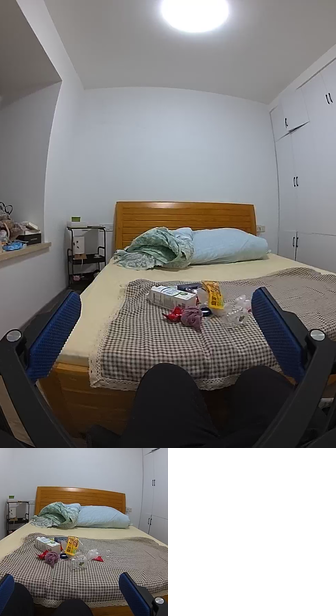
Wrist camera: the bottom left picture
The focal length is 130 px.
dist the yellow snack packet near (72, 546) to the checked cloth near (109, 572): 0.275 m
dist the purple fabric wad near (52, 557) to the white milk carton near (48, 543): 0.149 m
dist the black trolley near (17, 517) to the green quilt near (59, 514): 1.038 m
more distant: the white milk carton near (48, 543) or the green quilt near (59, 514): The green quilt
